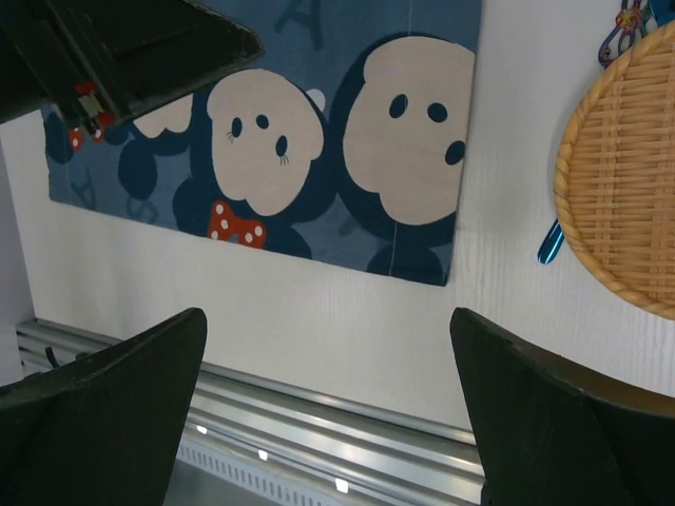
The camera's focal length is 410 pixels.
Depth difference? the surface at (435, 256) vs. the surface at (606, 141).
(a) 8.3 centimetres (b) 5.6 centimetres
(a)
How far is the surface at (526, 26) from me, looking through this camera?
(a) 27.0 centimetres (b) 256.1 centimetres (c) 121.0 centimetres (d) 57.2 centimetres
(a)
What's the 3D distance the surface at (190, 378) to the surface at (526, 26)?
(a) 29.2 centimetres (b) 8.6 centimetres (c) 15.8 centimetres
(a)
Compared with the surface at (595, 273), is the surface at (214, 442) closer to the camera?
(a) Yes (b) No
(b)
